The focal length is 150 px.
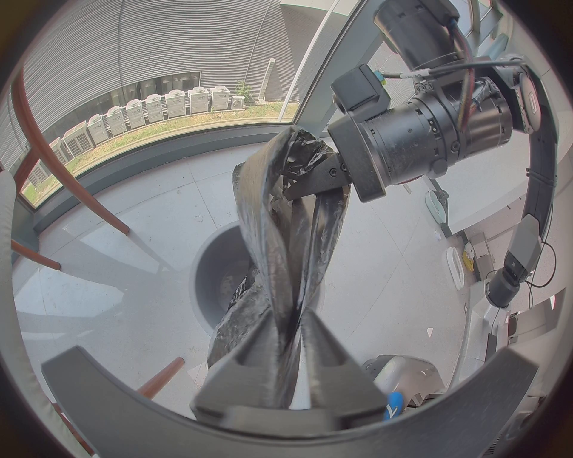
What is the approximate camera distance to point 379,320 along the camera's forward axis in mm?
556

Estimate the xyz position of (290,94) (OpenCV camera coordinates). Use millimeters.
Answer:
(22, -681, 627)

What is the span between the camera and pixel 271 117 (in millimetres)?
719

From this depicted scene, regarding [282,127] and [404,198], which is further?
[404,198]

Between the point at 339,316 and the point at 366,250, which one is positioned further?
the point at 366,250

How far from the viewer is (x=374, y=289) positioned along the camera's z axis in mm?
613

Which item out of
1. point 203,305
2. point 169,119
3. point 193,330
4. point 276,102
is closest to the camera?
point 203,305

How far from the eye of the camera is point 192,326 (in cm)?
34.3

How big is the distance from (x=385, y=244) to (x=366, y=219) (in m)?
0.178

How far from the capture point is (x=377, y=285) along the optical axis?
631mm

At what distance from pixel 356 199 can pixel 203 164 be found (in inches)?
31.14

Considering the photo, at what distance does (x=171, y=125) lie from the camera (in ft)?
1.470

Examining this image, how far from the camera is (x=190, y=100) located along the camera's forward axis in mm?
413

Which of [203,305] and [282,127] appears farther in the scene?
[282,127]

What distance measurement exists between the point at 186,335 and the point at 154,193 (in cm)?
47.3

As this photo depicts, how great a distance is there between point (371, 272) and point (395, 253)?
0.908 ft

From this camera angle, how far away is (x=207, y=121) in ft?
1.763

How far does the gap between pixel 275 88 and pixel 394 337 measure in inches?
50.61

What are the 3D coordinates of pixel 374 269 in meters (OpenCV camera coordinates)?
(0.419, 0.191, 0.662)

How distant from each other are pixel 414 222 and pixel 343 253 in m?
0.893

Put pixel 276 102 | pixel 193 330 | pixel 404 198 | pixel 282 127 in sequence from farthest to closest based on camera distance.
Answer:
pixel 404 198, pixel 282 127, pixel 276 102, pixel 193 330

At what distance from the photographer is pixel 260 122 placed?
701 millimetres

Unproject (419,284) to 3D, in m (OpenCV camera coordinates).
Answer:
(0.842, 0.352, 0.761)
